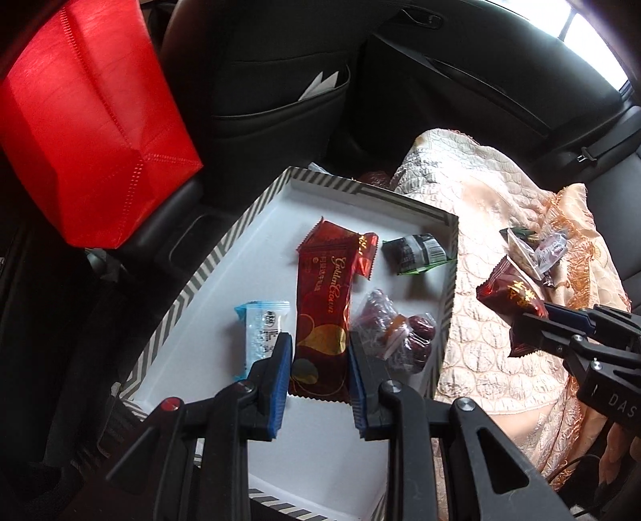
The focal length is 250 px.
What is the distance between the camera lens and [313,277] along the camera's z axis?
126mm

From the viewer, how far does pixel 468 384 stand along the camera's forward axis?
0.178 m

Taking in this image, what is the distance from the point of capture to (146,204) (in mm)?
187

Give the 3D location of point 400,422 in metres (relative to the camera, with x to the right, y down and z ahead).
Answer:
(0.025, 0.044, 0.061)

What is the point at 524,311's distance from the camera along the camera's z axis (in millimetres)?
114

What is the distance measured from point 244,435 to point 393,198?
0.279 meters

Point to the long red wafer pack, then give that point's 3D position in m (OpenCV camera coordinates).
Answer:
(324, 308), at (0.004, 0.016, 0.115)

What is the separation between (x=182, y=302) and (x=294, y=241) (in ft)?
0.445

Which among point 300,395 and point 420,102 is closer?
point 300,395

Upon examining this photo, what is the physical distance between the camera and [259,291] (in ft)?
0.780

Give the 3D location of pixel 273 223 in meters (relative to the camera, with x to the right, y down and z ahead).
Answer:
(-0.051, -0.063, 0.286)

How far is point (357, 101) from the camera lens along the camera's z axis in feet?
1.970

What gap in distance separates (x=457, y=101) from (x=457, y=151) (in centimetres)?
19.8

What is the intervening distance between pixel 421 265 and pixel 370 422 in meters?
0.188

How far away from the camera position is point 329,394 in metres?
0.104

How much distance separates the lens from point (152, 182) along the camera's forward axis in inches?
7.11

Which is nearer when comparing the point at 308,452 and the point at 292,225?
the point at 308,452

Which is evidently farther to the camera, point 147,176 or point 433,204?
point 433,204
